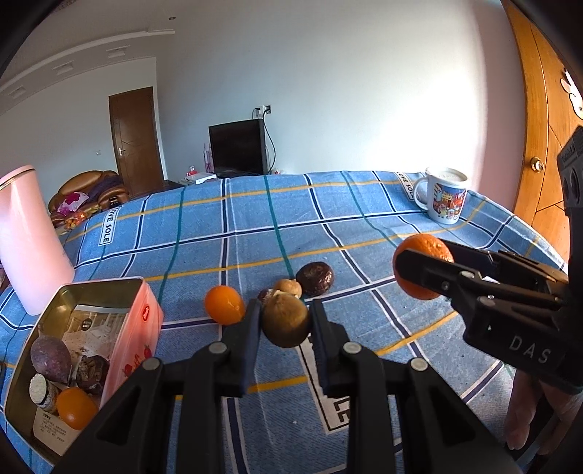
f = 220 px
If you nudge a selection box from the small smooth orange fruit at (x=223, y=303) to the dark brown fruit at (x=314, y=277) on this image using arrow keys, do you press left or right?

right

Would `dist(the dark brown fruit at (x=314, y=277)) < dist(the small tan fruit at (x=286, y=323))` evaluate to true, with dist measured from the camera?

no

Working left-to-right across the frame, which of the dark brown fruit at (x=314, y=277) and the small smooth orange fruit at (x=223, y=303) gets handled last, the small smooth orange fruit at (x=223, y=303) or the dark brown fruit at (x=314, y=277)?

the dark brown fruit

If a lamp at the camera lit two equally pale objects, which would get less light, the small smooth orange fruit at (x=223, y=303) or the small tan fruit at (x=286, y=323)?

the small smooth orange fruit

